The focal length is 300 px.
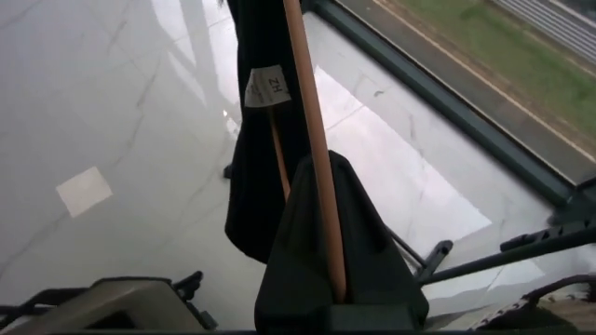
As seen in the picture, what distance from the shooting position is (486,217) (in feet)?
3.706

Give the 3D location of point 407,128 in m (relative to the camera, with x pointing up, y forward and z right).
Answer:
(0.163, 1.276, 0.473)

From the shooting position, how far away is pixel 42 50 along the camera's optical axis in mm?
1264

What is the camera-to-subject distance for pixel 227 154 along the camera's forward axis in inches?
45.35

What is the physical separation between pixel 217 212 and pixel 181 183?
17.3cm

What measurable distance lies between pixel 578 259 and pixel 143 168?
1.627m

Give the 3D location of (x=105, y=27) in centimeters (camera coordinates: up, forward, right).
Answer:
(64.5, 137.0, -87.9)

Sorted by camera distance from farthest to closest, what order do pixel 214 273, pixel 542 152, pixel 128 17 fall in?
pixel 128 17 → pixel 542 152 → pixel 214 273

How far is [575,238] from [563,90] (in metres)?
0.812

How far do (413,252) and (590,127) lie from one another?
745 mm

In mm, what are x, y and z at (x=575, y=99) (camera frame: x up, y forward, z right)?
(230, 1003, 949)

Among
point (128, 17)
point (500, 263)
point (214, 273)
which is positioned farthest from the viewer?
point (128, 17)

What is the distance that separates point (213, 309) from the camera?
2.980ft

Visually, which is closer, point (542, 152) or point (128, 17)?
point (542, 152)

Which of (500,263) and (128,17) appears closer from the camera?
(500,263)

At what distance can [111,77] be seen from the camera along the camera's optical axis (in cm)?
124.6

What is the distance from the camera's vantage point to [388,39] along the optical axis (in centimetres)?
141.6

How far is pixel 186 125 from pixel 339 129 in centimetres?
61.3

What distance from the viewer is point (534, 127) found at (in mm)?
1147

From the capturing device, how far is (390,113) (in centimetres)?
130.6

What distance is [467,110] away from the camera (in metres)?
1.278

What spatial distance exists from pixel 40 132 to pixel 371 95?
1308mm

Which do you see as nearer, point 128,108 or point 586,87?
point 586,87
